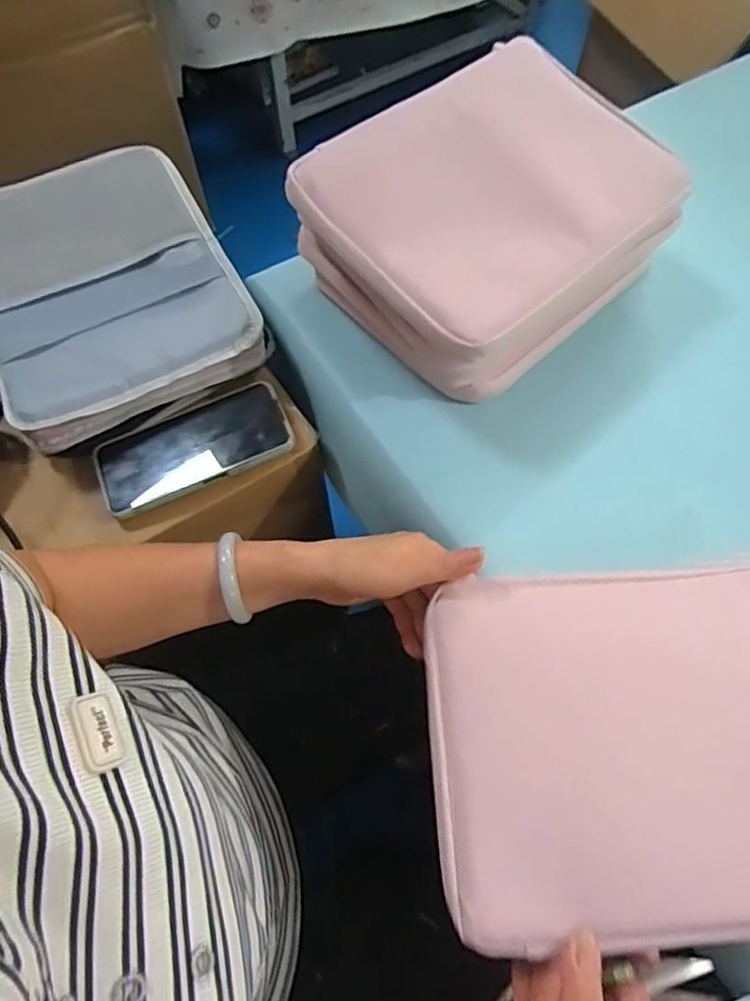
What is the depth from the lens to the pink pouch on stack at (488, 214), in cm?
48.6
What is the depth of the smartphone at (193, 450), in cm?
51.7
